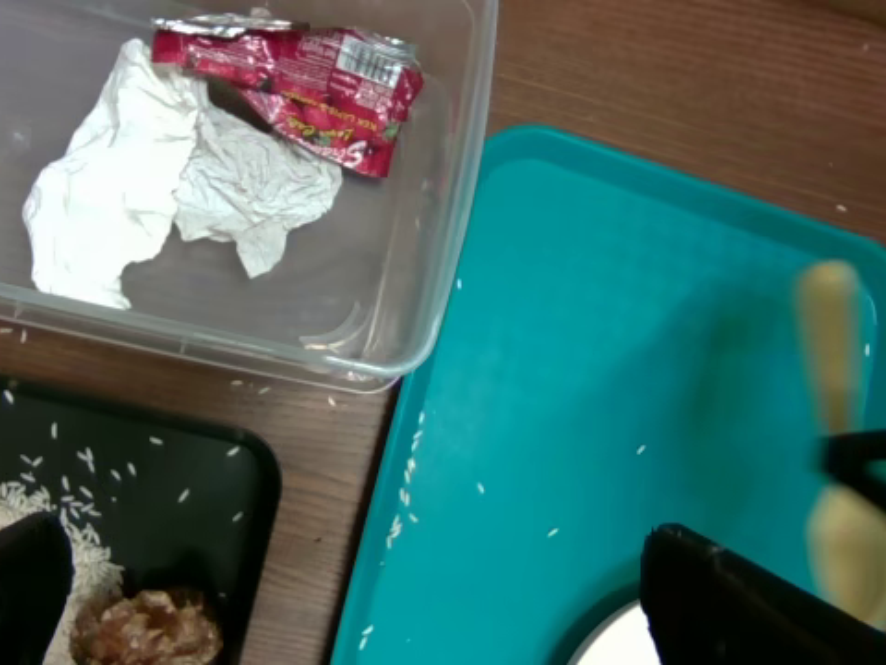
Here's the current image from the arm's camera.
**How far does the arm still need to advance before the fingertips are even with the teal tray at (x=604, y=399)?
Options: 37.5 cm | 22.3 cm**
22.3 cm

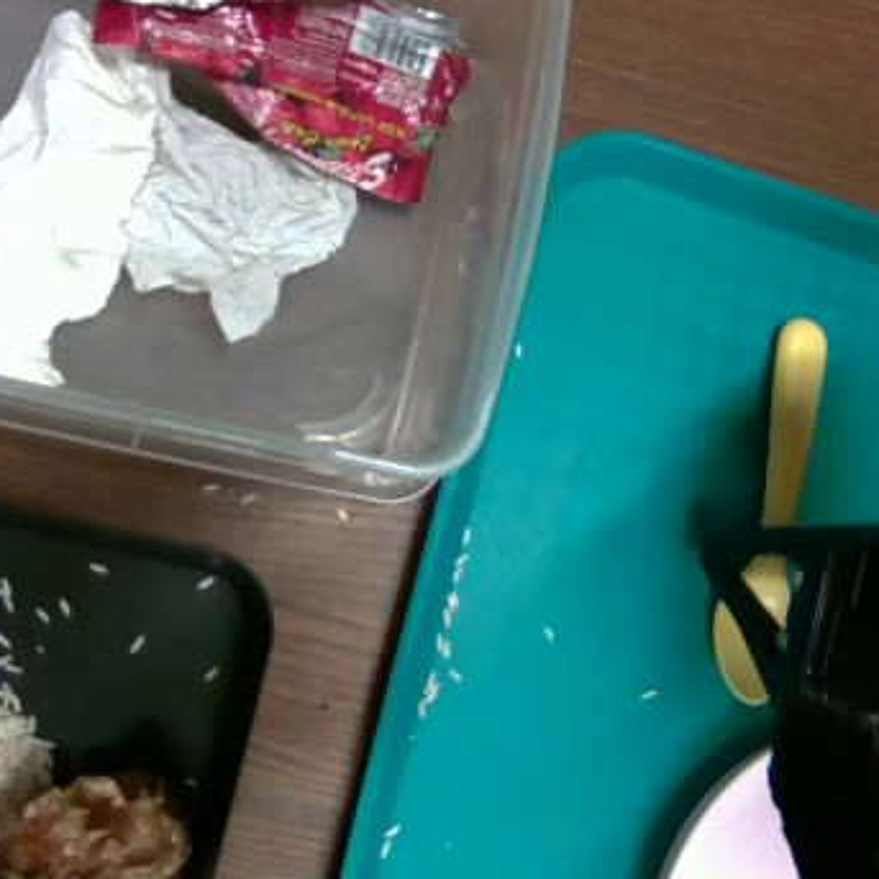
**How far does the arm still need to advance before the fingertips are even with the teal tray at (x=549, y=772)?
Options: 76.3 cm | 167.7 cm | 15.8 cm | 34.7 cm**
15.8 cm

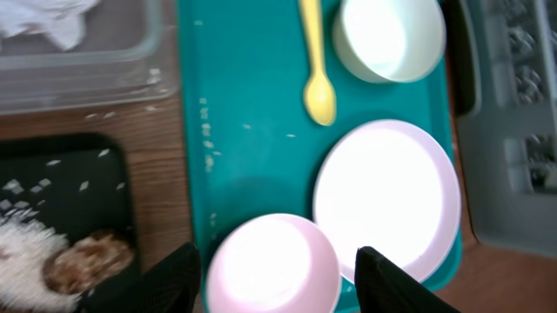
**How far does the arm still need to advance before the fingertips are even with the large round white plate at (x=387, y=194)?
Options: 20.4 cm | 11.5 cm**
20.4 cm

